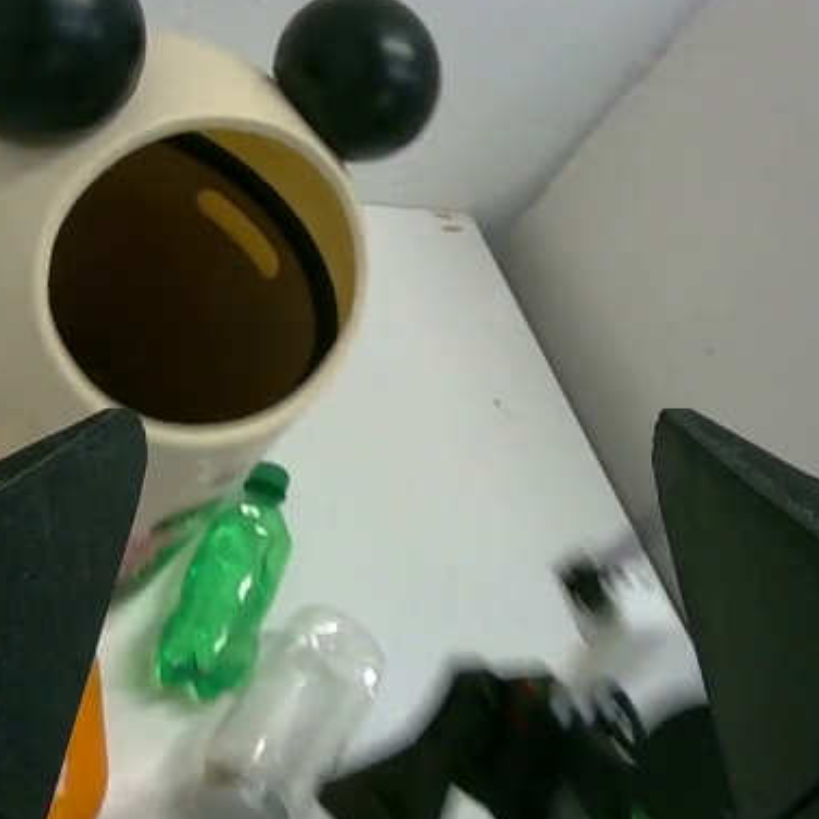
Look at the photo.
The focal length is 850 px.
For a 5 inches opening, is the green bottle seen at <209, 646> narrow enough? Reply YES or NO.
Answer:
YES
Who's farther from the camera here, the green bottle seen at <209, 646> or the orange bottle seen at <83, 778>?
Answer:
I think the green bottle.
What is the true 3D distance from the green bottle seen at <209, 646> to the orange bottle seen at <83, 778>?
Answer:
Around 10.3 centimetres, point to point.
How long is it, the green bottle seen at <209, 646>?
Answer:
Maybe 16.5 centimetres.
